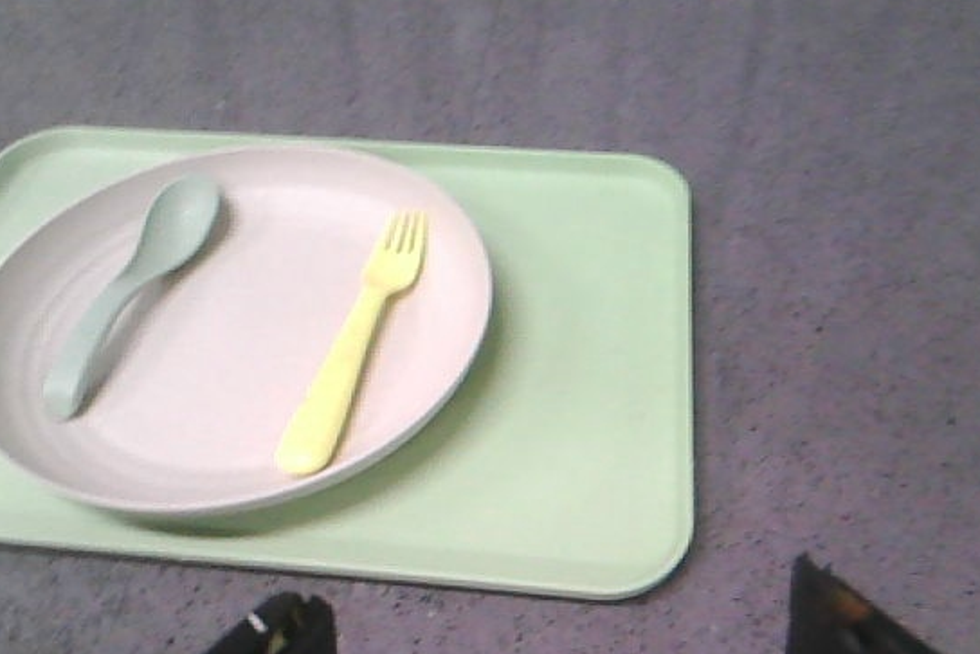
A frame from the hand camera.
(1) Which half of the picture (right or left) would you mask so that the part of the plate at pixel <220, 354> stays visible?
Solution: Right.
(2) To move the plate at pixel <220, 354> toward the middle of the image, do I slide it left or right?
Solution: Right.
